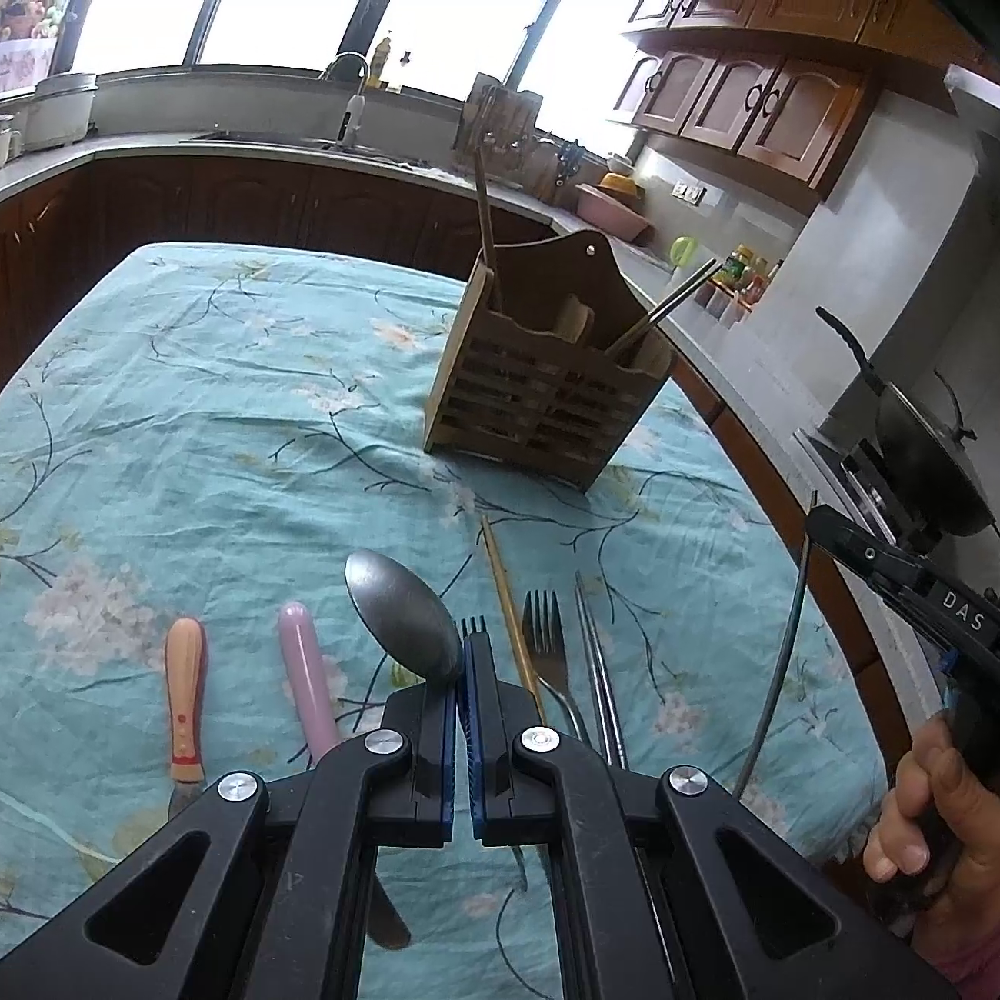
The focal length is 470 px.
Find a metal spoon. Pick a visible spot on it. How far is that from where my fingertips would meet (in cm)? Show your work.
Where the fingertips would meet: at (458, 649), depth ~ 13.1 cm
Metal spoon: at (404, 616), depth ~ 9.4 cm
Forward = object depth - fingertip depth = 9.4 - 13.1 = -3.7 cm
Right of the fingertips ~ -1.1 cm
Down from the fingertips ~ -1.7 cm
Total distance = sqrt(forward**2 + right**2 + down**2) = sqrt((-3.7)**2 + (-1.1)**2 + (-1.7)**2) = 4.2 cm
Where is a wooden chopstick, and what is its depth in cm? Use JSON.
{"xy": [504, 593], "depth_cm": 28.0}
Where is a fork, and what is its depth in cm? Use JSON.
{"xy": [546, 639], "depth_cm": 27.3}
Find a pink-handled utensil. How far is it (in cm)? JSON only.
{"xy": [308, 681], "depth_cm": 20.4}
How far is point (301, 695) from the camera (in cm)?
19.9
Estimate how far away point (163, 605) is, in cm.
20.3
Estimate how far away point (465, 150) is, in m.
1.27
